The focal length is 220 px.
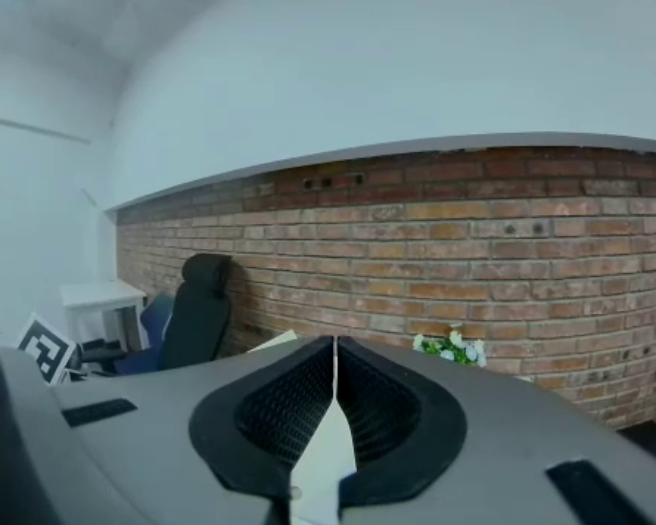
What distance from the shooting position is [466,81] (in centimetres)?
38.1

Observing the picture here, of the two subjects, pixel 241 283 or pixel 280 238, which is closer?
pixel 280 238

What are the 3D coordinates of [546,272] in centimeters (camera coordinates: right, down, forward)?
(60.6, 5.2, 47.1)

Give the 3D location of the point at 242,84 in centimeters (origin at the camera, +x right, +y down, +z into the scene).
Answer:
(-35.5, -68.7, 68.8)

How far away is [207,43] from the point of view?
79.0cm

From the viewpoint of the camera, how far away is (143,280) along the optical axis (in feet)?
4.835

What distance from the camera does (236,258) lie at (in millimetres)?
961

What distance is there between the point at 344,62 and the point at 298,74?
0.166 meters

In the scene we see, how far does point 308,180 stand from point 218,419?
0.787 meters

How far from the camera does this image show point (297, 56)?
572 mm

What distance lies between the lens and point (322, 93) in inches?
21.76

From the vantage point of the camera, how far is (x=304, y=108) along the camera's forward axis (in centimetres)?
58.3

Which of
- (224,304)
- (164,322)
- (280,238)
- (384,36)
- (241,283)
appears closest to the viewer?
(384,36)

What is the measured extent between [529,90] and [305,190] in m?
0.747

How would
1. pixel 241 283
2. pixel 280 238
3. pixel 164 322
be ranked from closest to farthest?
pixel 280 238
pixel 241 283
pixel 164 322

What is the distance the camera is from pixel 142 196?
1143 mm

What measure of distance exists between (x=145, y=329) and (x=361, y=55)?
1883 millimetres

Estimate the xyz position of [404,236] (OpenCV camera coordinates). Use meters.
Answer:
(0.230, -0.074, 0.642)

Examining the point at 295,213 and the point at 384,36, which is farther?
the point at 295,213

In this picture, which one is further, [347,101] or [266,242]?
[266,242]

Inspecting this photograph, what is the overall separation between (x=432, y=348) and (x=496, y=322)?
21.5 centimetres

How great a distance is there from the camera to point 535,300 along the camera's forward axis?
491mm

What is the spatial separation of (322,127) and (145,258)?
164.4 cm
